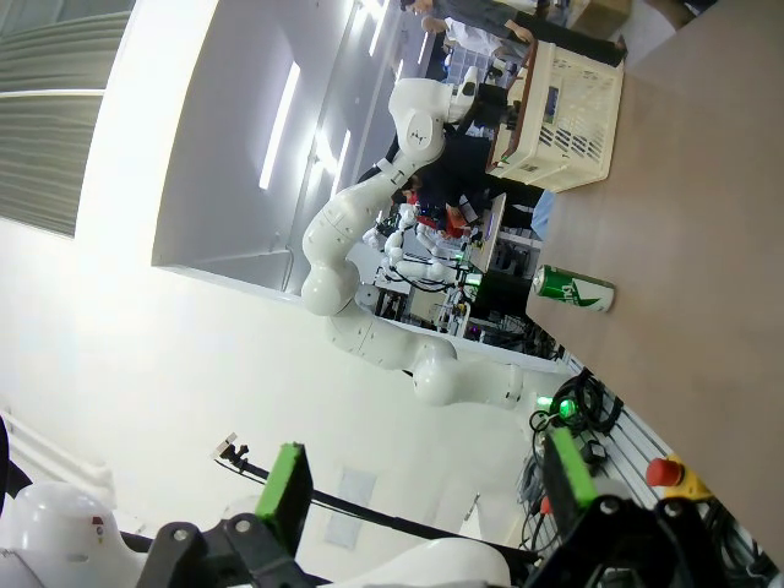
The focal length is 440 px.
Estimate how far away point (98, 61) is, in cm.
300.9
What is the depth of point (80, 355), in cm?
230.1
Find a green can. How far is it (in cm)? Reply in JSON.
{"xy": [572, 289], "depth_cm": 68.8}
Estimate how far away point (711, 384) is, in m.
0.38
